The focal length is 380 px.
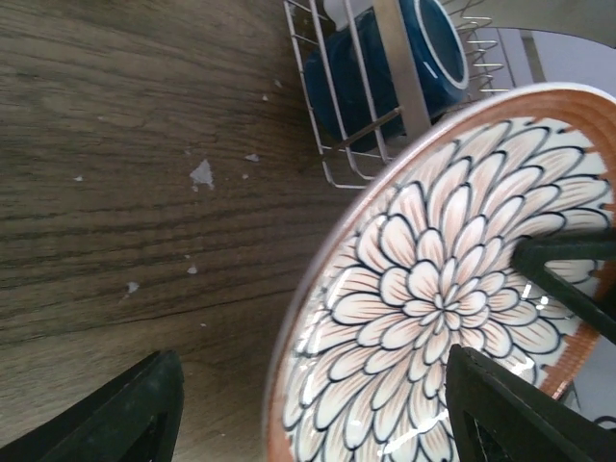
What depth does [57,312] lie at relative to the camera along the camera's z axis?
160 millimetres

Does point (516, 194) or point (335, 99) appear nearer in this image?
point (516, 194)

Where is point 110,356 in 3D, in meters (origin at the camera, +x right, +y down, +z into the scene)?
(-0.092, 0.056, 0.170)

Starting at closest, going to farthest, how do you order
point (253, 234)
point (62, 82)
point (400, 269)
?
point (400, 269)
point (62, 82)
point (253, 234)

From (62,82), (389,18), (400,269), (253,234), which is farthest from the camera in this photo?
(253,234)

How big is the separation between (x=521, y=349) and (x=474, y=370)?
15.9 cm

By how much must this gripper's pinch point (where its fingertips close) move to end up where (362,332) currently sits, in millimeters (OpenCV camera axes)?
(20, 6, 62)

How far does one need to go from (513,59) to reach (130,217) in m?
0.562

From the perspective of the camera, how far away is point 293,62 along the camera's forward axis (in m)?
0.313

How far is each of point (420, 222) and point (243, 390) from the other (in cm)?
14.1

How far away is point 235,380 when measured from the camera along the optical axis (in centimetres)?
21.1

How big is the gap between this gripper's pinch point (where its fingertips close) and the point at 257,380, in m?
0.141

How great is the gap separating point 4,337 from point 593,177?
0.259 metres

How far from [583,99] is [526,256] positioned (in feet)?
0.266

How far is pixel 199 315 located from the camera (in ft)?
0.674

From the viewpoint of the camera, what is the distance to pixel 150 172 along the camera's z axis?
0.668 feet

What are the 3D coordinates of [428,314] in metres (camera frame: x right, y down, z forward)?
(0.054, 0.037, 0.175)

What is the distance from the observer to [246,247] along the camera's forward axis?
23.8 cm

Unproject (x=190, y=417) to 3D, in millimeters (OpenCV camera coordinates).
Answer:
(-62, 92, 189)

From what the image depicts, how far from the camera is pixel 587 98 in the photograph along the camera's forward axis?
13.0 cm

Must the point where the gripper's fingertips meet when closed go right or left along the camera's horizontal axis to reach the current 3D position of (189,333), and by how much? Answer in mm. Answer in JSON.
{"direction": "left", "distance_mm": 66}

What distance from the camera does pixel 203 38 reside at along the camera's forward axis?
0.820 ft

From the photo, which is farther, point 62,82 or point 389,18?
point 389,18

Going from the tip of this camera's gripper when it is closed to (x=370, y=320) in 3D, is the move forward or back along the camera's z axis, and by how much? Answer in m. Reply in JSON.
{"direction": "forward", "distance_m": 0.062}

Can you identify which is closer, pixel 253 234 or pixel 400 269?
pixel 400 269

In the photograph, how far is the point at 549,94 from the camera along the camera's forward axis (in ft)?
0.398

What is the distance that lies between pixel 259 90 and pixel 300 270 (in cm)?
13.5
